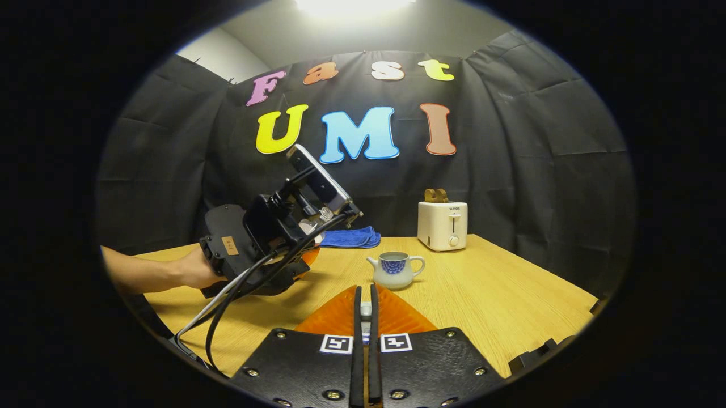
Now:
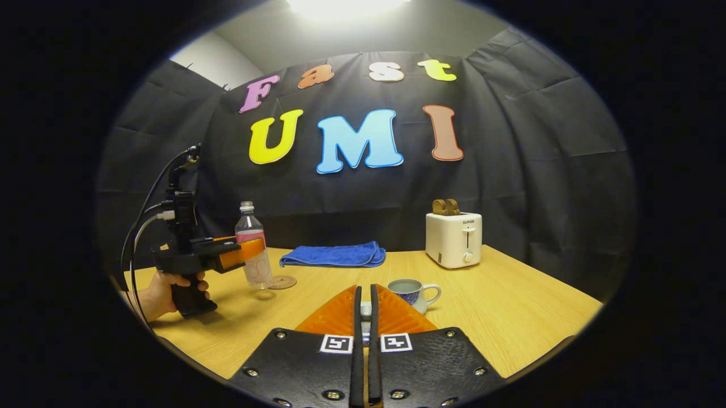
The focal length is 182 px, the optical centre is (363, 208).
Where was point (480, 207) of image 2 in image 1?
[470, 198]
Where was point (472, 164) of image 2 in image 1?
[464, 158]
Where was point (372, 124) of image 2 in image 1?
[372, 119]
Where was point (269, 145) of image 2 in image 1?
[275, 136]
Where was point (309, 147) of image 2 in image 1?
[313, 139]
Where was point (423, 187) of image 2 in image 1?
[417, 179]
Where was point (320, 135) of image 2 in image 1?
[324, 128]
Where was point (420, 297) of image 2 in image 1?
[406, 266]
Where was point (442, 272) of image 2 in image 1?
[430, 254]
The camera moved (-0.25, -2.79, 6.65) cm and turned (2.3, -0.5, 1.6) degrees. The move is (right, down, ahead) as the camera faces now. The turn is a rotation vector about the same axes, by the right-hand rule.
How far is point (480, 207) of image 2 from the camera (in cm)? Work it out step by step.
Match in image 1: (470, 198)
Lens distortion: too large to triangulate
Depth by eye ≈ 65.1 cm
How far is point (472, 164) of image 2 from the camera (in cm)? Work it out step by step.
Match in image 1: (464, 158)
Lens distortion: too large to triangulate
Depth by eye ≈ 65.9 cm
